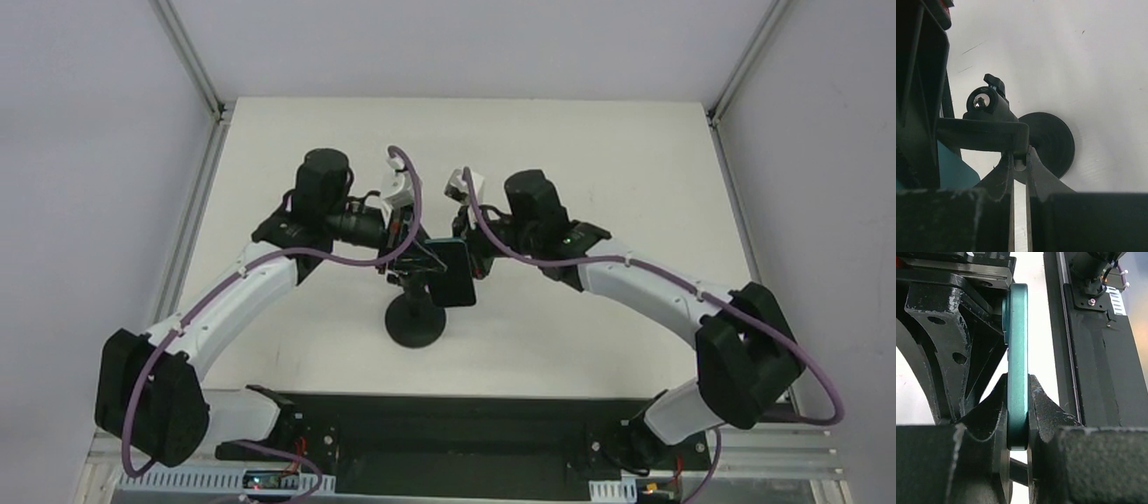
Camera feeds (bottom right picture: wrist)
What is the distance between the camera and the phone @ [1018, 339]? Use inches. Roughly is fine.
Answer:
4
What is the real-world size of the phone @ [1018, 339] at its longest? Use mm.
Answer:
68
